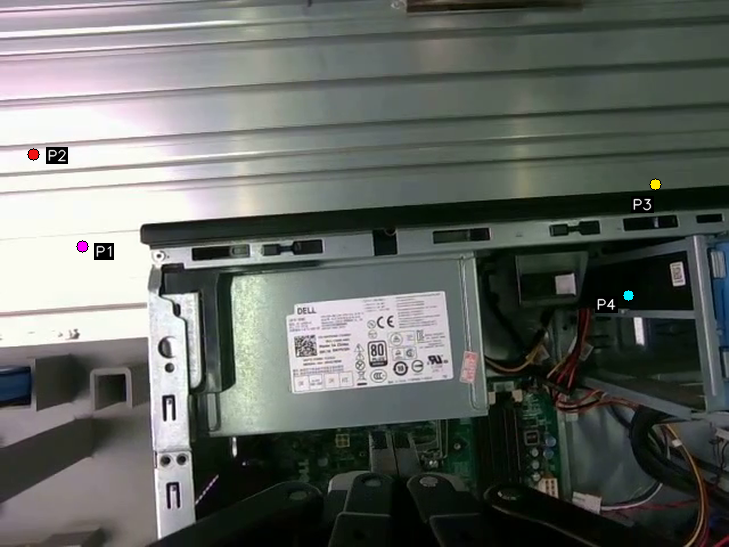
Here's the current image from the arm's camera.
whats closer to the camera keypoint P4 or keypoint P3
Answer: I'd say keypoint P4.
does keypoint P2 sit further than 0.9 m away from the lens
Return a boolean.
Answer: False
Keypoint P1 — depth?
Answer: I'd estimate 0.374 m.
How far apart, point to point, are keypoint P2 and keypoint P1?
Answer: Roughly 0.091 m in a straight line.
